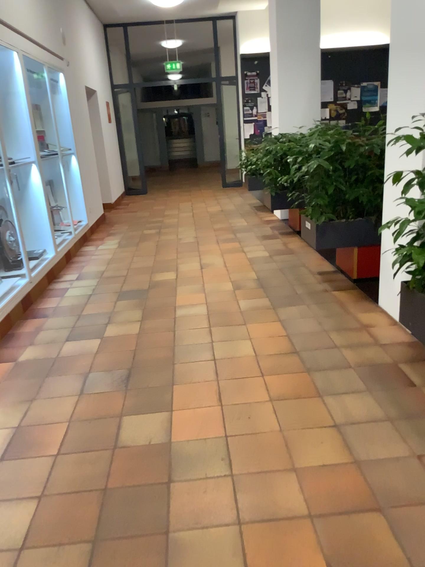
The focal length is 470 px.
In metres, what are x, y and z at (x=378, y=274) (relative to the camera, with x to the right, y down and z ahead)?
(1.15, -0.02, 3.23)

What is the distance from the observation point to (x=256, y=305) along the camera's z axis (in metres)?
3.60

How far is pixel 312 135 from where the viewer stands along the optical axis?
385 centimetres

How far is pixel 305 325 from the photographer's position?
126 inches

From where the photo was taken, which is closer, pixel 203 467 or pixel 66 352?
pixel 203 467

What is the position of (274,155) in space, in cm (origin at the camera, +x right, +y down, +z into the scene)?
(55, -107, 409)

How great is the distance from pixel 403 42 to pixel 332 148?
105cm

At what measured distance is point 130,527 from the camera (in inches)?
65.0

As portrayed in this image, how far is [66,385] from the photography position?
2639 millimetres

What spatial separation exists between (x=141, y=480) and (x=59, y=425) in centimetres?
62

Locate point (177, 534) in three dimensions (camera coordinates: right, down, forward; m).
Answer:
(-0.12, 0.88, 1.61)

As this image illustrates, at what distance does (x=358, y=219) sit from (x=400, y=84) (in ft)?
4.02

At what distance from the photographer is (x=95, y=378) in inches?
106

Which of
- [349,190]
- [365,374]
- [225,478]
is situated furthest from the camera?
[349,190]

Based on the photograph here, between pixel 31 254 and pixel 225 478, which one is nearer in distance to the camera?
pixel 225 478

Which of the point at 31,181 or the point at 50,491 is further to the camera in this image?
the point at 31,181

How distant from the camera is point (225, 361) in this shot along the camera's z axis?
2783 millimetres

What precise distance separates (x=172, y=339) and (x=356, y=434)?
1431mm

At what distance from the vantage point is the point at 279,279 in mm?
4152

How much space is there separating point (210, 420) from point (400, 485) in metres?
0.87

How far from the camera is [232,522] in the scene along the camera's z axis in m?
1.64

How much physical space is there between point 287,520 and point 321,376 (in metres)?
1.01

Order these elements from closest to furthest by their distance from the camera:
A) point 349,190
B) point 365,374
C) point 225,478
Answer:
point 225,478 < point 365,374 < point 349,190
